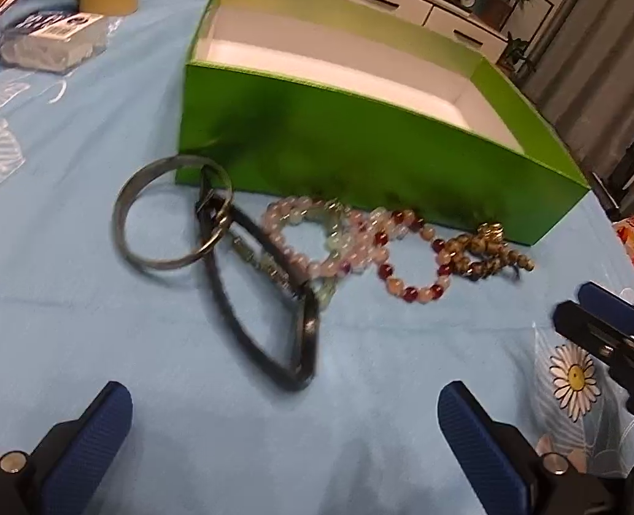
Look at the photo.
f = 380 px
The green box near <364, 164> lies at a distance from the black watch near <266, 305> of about 88 mm.
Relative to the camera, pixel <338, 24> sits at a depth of 300 mm.
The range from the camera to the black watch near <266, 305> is 165 mm.
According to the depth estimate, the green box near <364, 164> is 191 mm from the camera.
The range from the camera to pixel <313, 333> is 132 mm.
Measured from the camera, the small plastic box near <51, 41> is 194 mm away.
